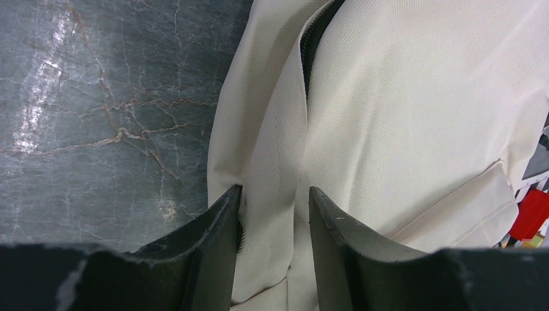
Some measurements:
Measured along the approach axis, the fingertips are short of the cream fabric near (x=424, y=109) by 5.6 cm.
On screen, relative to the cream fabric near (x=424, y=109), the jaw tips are lower.
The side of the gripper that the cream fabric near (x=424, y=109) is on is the right.
